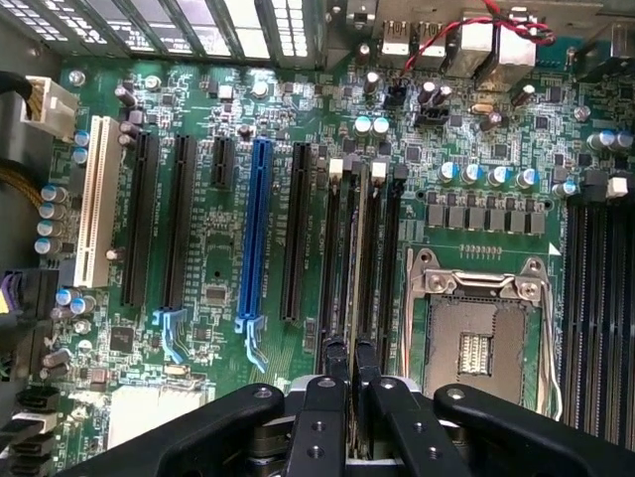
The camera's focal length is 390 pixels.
- Let me check the distance from the empty processor socket near x=476, y=339 to the spot at x=190, y=74.
Options: 8.0 cm | 20.5 cm | 12.8 cm
- 20.5 cm
- distance camera the empty processor socket near x=476, y=339
Options: 38.9 cm | 19.7 cm
- 19.7 cm
- How far away from the viewer does the spot at x=314, y=216 sit?
Options: 20.4 cm | 37.2 cm | 68.0 cm | 124.4 cm
- 20.4 cm
- Range to the spot at x=72, y=397?
Options: 20.1 cm | 11.1 cm
- 20.1 cm
